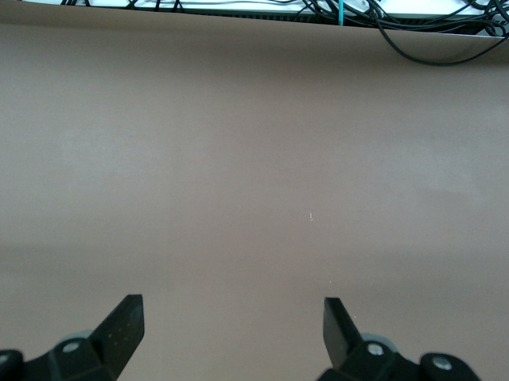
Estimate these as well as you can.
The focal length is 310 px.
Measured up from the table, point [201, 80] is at 0.0 cm.
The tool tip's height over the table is 40.1 cm.
